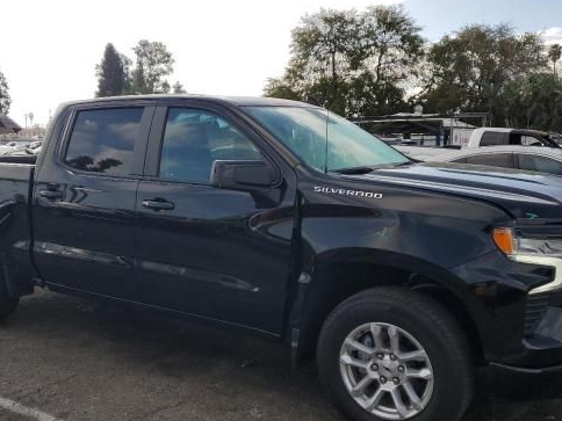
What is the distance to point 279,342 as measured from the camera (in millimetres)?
3445

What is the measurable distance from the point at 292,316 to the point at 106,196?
1546mm

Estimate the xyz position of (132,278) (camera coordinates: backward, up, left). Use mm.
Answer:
(-3887, -447, 967)

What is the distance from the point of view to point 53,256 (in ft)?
14.1

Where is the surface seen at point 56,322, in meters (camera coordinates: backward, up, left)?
(-5.07, -0.96, 1.92)

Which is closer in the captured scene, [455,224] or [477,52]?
[455,224]

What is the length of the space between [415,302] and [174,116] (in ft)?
6.44

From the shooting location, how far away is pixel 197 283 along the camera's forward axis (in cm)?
360

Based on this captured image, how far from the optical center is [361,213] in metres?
3.06

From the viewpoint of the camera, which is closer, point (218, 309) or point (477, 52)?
point (218, 309)

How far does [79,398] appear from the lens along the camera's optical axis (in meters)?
3.57

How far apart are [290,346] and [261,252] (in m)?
0.55

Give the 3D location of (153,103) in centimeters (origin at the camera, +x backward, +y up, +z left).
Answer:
(-400, 72, 85)

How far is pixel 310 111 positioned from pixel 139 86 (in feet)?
253

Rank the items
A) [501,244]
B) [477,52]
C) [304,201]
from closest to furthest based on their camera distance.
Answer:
[501,244]
[304,201]
[477,52]

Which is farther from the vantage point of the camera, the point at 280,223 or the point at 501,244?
the point at 280,223

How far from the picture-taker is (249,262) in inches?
134

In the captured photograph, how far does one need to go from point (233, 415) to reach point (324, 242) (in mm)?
1134

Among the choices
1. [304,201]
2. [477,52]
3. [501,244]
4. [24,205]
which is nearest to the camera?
[501,244]

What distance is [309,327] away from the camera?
332cm

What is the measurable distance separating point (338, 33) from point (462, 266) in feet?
144

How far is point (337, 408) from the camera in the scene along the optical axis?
3.20 metres

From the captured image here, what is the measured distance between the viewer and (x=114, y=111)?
13.8ft
